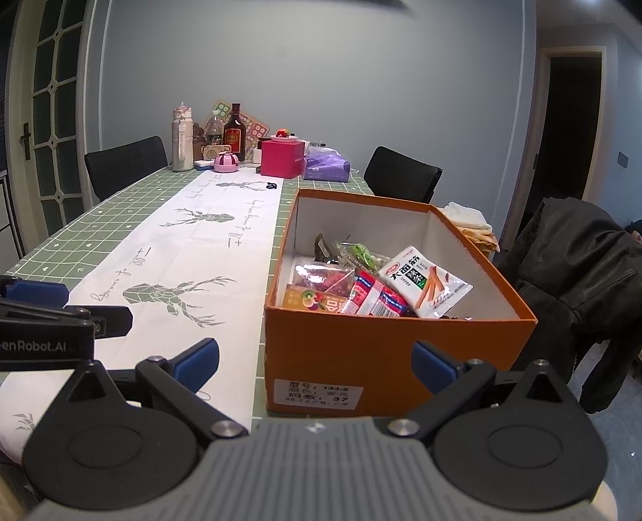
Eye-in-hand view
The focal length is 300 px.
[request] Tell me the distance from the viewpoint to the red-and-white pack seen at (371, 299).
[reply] About 29.7 cm.
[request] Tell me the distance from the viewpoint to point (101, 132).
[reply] About 108.3 cm.
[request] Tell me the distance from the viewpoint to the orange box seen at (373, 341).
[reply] About 19.4 cm.
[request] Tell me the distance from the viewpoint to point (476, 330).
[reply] About 19.1 cm.
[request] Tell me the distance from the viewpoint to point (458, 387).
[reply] About 7.3 cm.
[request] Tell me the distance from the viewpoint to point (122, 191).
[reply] About 75.7 cm.
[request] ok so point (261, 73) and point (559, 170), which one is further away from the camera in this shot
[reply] Point (559, 170).
